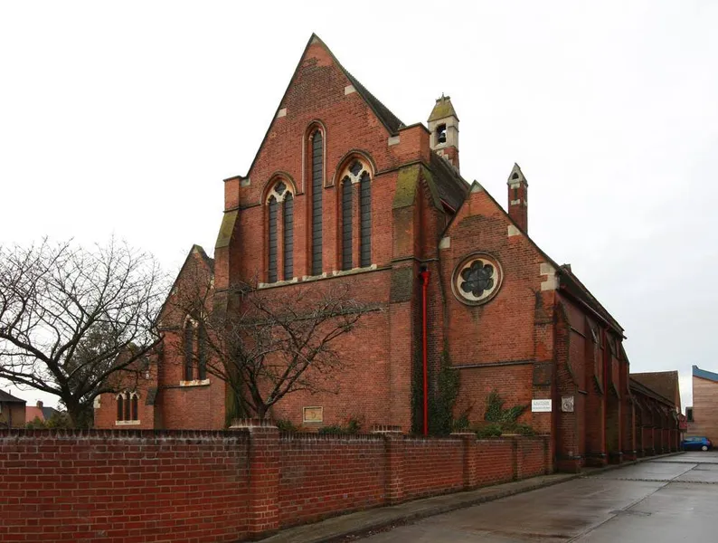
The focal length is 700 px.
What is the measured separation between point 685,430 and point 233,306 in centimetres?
5783

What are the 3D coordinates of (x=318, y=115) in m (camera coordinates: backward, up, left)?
(-26.84, 5.99, 1.54)

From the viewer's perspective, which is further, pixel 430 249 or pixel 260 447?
pixel 430 249

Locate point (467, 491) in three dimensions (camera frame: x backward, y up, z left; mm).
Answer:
(-15969, -5026, -2467)

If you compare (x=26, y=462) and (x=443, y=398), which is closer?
(x=26, y=462)

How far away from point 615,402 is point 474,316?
898cm

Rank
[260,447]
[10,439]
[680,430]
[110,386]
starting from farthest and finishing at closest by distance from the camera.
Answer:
1. [680,430]
2. [110,386]
3. [260,447]
4. [10,439]

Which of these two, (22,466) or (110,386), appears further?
(110,386)

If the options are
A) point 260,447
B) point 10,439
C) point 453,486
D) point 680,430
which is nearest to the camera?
point 10,439

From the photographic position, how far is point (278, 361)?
84.6 ft

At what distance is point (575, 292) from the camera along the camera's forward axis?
2744cm

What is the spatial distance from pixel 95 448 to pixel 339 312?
14137mm

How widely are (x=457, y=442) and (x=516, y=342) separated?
7.22 m

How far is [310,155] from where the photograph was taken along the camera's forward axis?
27.1m

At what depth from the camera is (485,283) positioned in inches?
918

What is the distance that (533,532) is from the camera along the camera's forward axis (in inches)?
431

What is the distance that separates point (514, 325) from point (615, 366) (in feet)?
37.4

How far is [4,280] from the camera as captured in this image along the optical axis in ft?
55.2

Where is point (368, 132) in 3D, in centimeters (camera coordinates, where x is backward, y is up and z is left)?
(-2548, 506, -35)

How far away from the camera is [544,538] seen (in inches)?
409

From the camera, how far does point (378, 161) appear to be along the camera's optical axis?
25.1 m

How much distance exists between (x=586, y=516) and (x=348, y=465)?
4.52 metres

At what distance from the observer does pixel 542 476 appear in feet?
67.5
